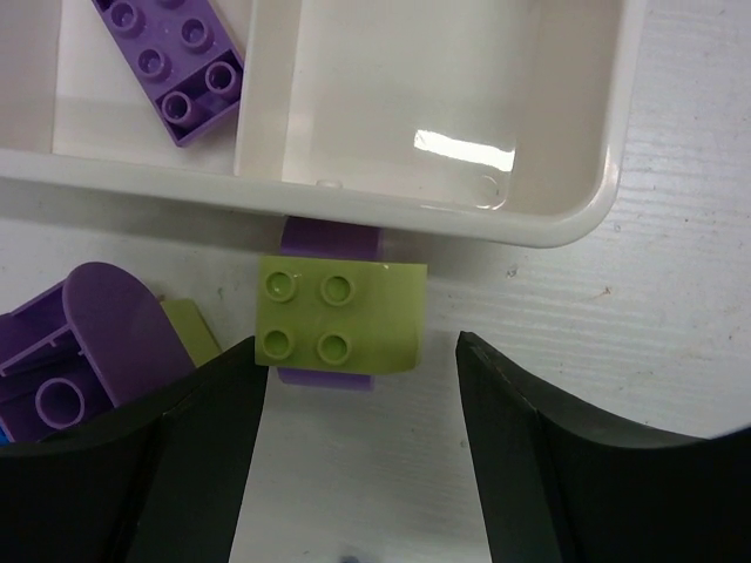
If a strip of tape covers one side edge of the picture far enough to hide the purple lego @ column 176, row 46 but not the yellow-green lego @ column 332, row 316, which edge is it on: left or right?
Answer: left
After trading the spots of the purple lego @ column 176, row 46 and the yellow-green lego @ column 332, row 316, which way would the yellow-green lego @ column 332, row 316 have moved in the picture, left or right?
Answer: left
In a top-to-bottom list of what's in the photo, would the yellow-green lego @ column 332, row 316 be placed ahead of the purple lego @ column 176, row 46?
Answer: no
